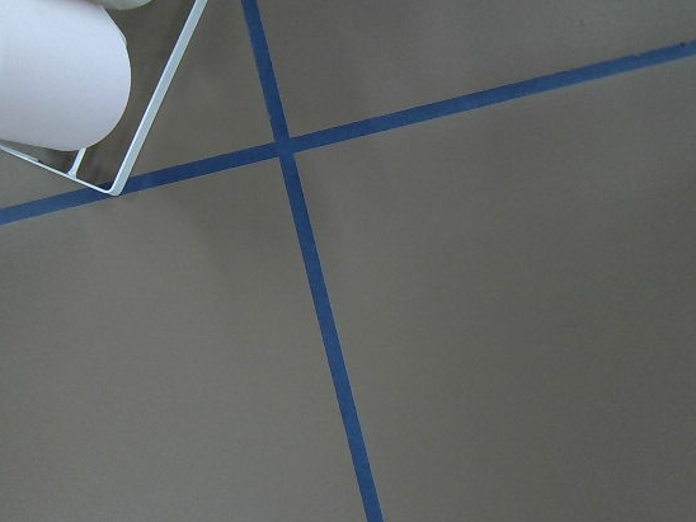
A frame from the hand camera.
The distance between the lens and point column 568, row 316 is 38.4 cm.
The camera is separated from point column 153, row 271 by 37.8 cm.
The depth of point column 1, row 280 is 37.5 cm.
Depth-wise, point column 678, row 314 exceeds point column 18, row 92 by 15.2 cm.
